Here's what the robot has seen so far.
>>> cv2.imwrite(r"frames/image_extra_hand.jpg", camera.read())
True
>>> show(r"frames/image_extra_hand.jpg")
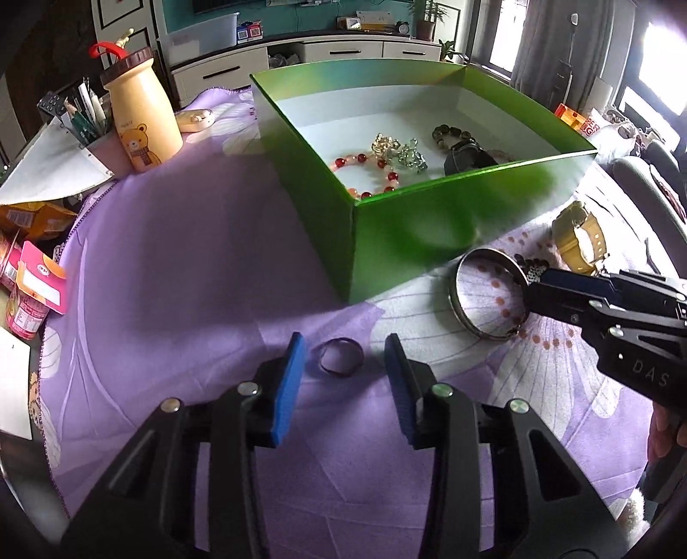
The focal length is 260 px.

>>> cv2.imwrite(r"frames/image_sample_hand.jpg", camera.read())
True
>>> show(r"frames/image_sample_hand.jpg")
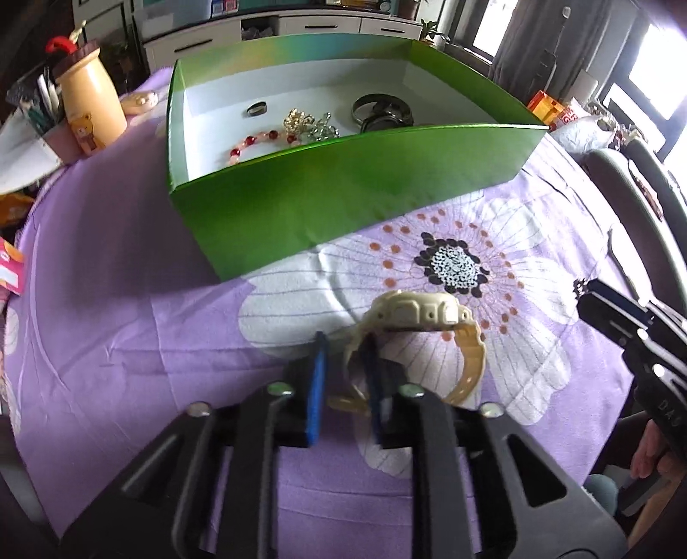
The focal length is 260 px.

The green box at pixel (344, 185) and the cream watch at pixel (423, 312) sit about 65 mm from each other.
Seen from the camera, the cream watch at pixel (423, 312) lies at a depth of 96 mm.
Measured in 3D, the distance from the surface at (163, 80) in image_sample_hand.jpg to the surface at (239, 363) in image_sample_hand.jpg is 442 mm.
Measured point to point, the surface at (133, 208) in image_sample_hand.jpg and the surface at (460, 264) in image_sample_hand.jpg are 242 mm apart.
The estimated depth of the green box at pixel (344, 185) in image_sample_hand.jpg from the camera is 115 mm.
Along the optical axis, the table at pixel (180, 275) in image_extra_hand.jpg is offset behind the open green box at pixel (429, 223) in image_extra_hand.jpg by 43 mm.
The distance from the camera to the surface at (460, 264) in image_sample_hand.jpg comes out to 161 mm.
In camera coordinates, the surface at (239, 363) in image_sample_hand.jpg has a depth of 118 mm.
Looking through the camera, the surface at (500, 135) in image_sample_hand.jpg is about 132 mm away.
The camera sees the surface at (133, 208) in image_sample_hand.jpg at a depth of 151 mm.
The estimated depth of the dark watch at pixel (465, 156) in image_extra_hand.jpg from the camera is 194 mm.
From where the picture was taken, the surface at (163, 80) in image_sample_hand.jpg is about 257 mm away.
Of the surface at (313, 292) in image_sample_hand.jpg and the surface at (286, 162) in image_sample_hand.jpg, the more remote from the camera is the surface at (313, 292) in image_sample_hand.jpg.
